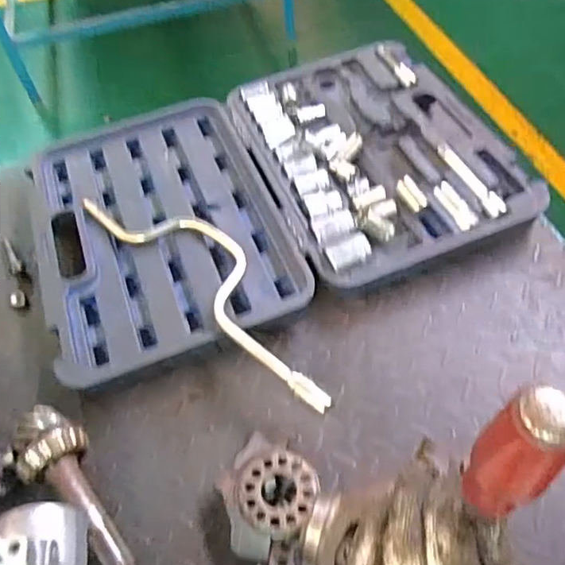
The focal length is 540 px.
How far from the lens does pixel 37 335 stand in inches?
24.15

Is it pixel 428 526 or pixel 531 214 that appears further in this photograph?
pixel 531 214

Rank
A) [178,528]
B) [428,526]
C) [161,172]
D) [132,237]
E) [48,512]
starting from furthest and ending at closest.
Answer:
[161,172] > [132,237] > [178,528] > [48,512] > [428,526]

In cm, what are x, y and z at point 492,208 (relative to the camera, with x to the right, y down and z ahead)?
(23.1, -8.1, 59.8)

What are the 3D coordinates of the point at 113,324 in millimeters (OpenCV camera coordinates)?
(-180, 45, 575)

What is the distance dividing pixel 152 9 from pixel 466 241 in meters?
2.050

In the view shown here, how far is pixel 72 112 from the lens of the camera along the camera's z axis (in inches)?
90.13

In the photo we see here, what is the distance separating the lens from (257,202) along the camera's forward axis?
657 millimetres

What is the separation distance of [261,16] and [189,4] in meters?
0.298

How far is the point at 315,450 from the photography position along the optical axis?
1.623 ft

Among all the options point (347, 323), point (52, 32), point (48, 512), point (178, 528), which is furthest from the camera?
point (52, 32)

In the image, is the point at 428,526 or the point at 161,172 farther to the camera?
the point at 161,172

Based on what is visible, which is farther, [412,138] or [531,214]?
[412,138]

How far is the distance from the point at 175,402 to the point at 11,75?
205.7cm

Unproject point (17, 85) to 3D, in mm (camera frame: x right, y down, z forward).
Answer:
(-1042, -776, 2128)

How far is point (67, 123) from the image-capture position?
228.9 centimetres

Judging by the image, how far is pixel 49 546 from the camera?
0.340m

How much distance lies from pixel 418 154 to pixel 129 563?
0.533 m

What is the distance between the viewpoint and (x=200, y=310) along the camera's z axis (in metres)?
0.583

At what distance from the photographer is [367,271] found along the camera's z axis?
22.24 inches

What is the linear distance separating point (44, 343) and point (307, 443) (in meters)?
0.320

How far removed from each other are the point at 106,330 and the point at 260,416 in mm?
186

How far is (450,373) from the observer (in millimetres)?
534
